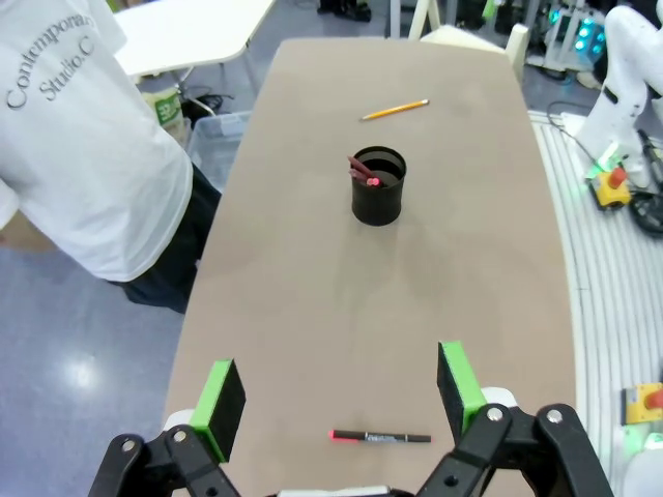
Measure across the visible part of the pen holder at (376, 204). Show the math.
Actual size ≈ 12.3 cm
Edge pixels: (372, 225), (382, 147)
Size in pixels = √((382 − 372)² + (225 − 147)²) = 79 px
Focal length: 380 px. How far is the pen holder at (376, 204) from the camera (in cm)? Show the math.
Distance from the camera = focal length × actual size ÷ size in pixels = 380 × 12.3 ÷ 79 = 59.2 cm
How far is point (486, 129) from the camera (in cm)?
68.5
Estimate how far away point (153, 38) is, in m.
1.00
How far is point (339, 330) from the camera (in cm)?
52.6
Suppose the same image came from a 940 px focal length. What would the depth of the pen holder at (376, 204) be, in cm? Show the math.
Distance from the camera = focal length × actual size ÷ size in pixels = 940 × 12.3 ÷ 79 = 146.4 cm
